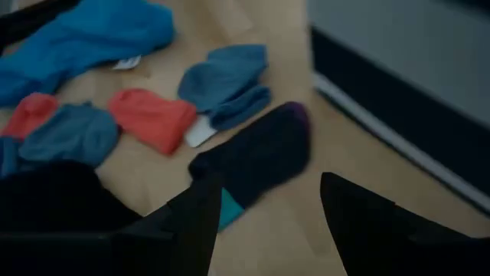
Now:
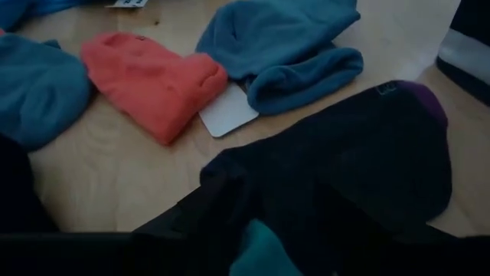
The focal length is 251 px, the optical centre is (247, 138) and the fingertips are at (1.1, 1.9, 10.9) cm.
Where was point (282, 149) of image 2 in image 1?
[229, 148]
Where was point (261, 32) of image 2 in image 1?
[212, 82]
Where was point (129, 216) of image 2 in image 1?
[155, 196]
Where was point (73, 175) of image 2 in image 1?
[120, 178]
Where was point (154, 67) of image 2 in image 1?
[154, 111]
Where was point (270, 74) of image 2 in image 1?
[219, 109]
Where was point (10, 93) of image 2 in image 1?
[73, 137]
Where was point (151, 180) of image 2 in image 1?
[162, 175]
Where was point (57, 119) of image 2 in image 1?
[104, 149]
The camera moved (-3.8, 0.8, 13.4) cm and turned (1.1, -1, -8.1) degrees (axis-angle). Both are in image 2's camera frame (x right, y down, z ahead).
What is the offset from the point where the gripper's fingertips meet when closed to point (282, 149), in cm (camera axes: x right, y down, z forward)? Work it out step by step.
Match in image 1: (229, 148)
Lens distortion: small
Corrected for the turn = (229, 148) rotated by (-1.1, 1, 8.1) degrees = (232, 150)
Parallax in x = 232 - 282 = -50 px
Pixels from centre = 232 - 247 = -15 px
Depth = (focal length · move right - pixels from centre · move ahead) / parallax = (251 · (-3.8) - (-15) · 13.4) / (-50) = (-953.8 - (-201)) / (-50) = -752.8 / (-50) = 15.1 cm
Right of the camera = (x - centre x) · depth / focal length = (282 - 247) · 15.1 / 251 = 2.1 cm
Down from the camera = (y - centre y) · depth / focal length = (149 - 138) · 15.1 / 251 = 0.7 cm
From the fingertips = (right, down, depth) - fingertips = (2.1, 0.7, 15.1) - (1.1, 1.9, 10.9) = (1.0, -1.2, 4.2) cm
Would closing now pinch that exact spot? no
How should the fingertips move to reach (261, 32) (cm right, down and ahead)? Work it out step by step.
Match in image 1: (212, 82)
Lens distortion: small
Corrected for the turn = (212, 82) rotated by (-1.1, 1, 8.1) degrees = (224, 83)
Parallax in y = 83 - 32 = 51 px
Pixels from centre = 83 - 138 = -55 px
Depth = (focal length · move down - pixels from centre · move ahead) / parallax = (251 · 0.8 - (-55) · 13.4) / 51 = (200.8 - (-737)) / 51 = 937.8 / 51 = 18.4 cm
Right of the camera = (x - centre x) · depth / focal length = (261 - 247) · 18.4 / 251 = 1.0 cm
Down from the camera = (y - centre y) · depth / focal length = (32 - 138) · 18.4 / 251 = -7.8 cm
From the fingertips = (right, down, depth) - fingertips = (1.0, -7.8, 18.4) - (1.1, 1.9, 10.9) = (-0.1, -9.7, 7.5) cm
Would closing now pinch that exact spot? no
